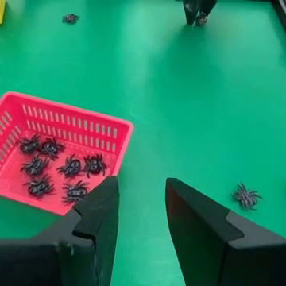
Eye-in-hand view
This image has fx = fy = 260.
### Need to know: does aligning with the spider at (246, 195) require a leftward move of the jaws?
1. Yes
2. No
2

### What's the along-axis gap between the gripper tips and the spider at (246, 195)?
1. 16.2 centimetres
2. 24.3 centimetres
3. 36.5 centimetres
1

